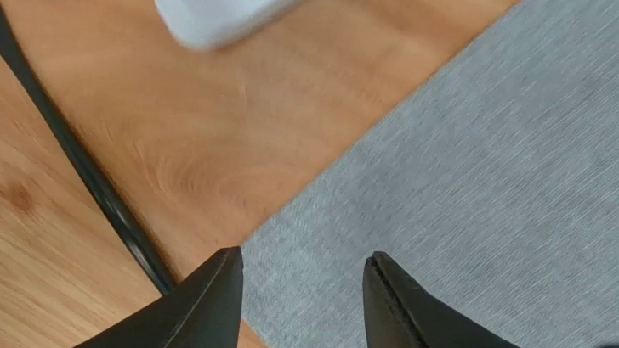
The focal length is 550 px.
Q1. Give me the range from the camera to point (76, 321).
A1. The camera is 24.3cm from point (76, 321).

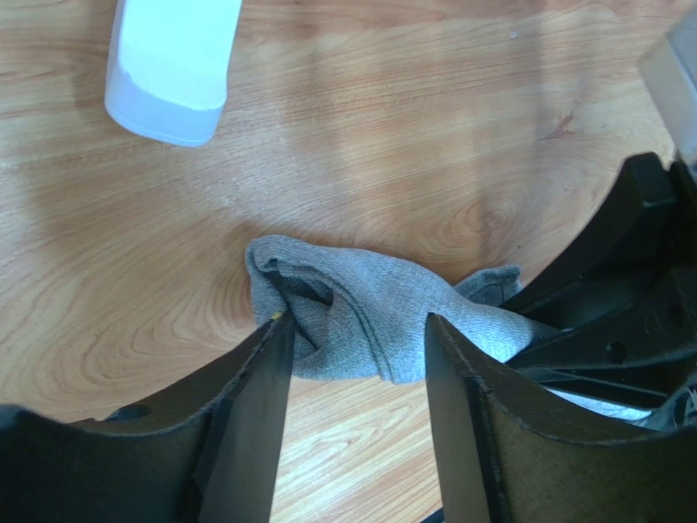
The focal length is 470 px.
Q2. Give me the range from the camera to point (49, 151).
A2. The camera is 13.8cm from point (49, 151).

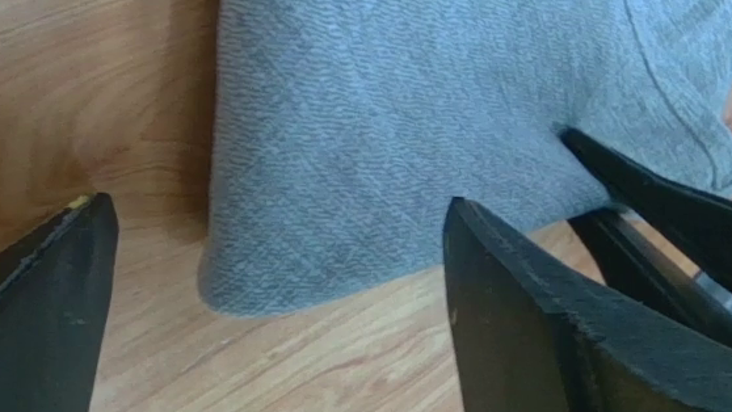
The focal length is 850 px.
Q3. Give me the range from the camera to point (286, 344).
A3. The camera is 20.2cm from point (286, 344).

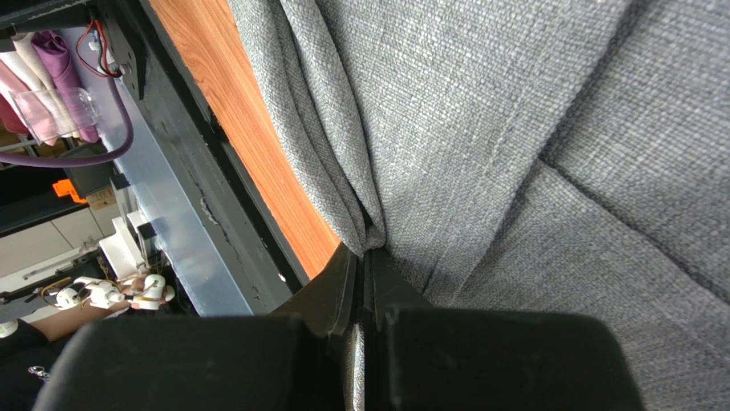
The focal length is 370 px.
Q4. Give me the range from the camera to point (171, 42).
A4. The camera is 26.0cm from point (171, 42).

